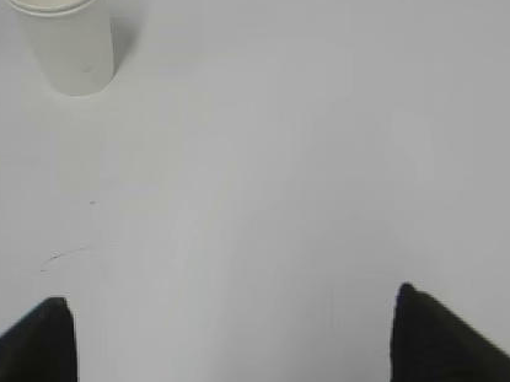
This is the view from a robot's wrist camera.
required lateral move for the cup ... left
Camera frame vertical offset sign from the tool axis for the cup ... up
TCP to the cup along tool axis ... 32.0 cm
